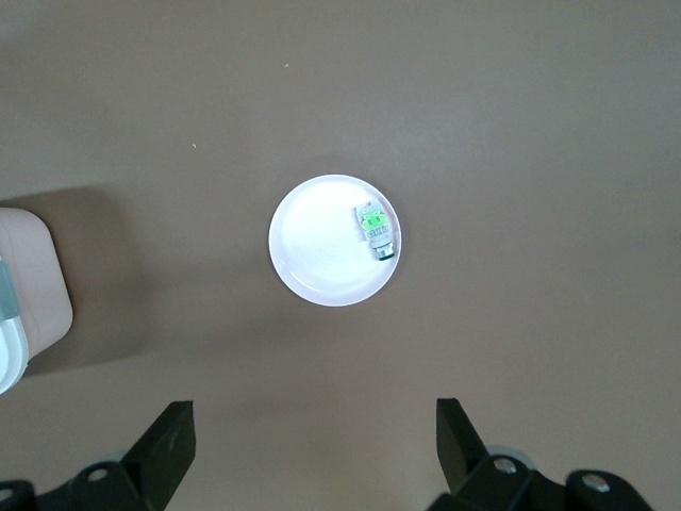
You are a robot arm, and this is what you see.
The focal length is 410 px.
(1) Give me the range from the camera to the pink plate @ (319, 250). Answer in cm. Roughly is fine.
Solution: About 59 centimeters.
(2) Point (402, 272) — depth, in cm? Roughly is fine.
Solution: The camera is 60 centimeters from point (402, 272).
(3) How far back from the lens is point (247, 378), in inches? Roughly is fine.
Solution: Close to 24 inches.
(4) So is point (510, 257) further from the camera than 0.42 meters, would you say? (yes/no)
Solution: yes
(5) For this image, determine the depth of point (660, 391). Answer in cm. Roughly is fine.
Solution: I'd say 64 centimeters.
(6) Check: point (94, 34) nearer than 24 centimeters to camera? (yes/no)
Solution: no
